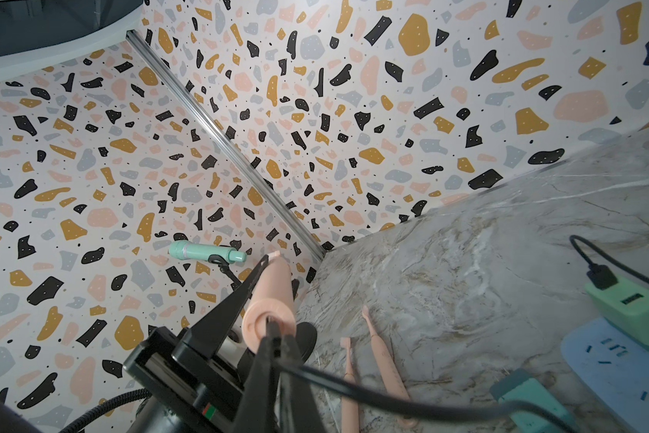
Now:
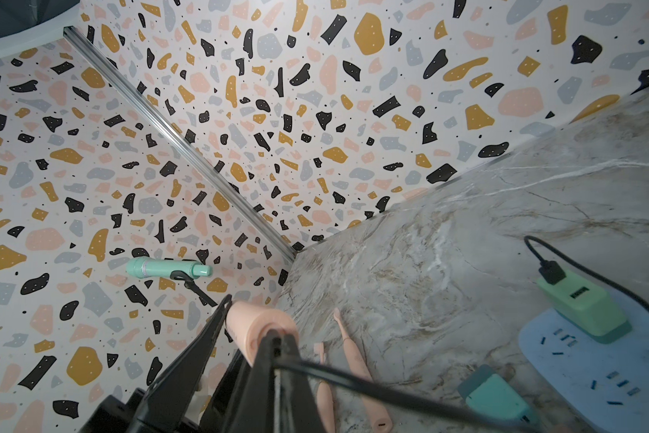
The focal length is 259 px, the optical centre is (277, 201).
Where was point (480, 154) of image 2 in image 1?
[530, 161]
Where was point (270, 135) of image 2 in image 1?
[307, 133]
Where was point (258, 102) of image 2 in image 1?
[297, 101]
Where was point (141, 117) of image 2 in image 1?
[187, 113]
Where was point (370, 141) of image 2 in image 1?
[409, 143]
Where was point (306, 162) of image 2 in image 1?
[341, 162]
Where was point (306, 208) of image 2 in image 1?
[339, 208]
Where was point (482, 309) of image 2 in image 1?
[522, 316]
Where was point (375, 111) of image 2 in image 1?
[416, 113]
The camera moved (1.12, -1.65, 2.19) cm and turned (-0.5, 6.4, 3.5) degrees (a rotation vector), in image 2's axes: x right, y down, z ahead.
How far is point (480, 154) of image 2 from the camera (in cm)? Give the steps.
Same point in image 1: (530, 161)
Lens distortion: small
Corrected for the turn = (530, 161) rotated by (0.5, -6.4, -3.5) degrees = (477, 149)
Shift in y = 149 − 154 = -5 px, too small to triangulate
Estimated depth ≈ 53.4 cm
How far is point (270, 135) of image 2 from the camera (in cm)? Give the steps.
Same point in image 1: (307, 133)
Lens distortion: small
Corrected for the turn = (307, 133) rotated by (0.5, -6.4, -3.5) degrees = (274, 130)
Shift in y = 130 − 135 = -5 px, too small to triangulate
Estimated depth ≈ 71.2 cm
